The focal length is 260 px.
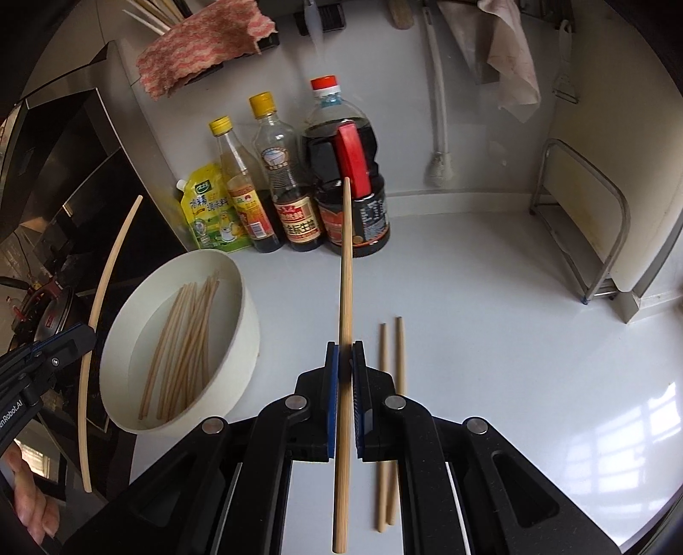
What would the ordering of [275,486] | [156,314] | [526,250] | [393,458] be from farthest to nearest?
[156,314], [526,250], [393,458], [275,486]

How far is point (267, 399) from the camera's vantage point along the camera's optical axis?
28.1 centimetres

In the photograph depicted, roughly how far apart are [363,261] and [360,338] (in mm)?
129

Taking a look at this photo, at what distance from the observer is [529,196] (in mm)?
370

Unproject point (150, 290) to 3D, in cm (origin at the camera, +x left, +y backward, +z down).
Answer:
(33.8, -37.0, -0.1)

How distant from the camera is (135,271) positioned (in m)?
0.49

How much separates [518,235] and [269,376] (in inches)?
17.14

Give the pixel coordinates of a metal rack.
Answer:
(580,222)

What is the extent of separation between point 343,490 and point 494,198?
0.47m

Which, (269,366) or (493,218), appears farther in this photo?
(493,218)

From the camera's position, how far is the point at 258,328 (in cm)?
31.5

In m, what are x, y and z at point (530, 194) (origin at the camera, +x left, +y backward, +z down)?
(-0.343, -0.367, -0.177)

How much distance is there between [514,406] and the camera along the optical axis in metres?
0.22

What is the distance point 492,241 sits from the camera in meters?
0.36

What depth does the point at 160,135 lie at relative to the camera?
328 mm

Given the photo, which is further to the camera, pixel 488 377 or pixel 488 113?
pixel 488 113

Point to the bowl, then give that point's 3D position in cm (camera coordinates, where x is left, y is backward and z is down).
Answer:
(249,316), at (10.6, -28.4, 2.8)

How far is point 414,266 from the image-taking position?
1.196 feet

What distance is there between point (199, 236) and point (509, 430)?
0.59 metres
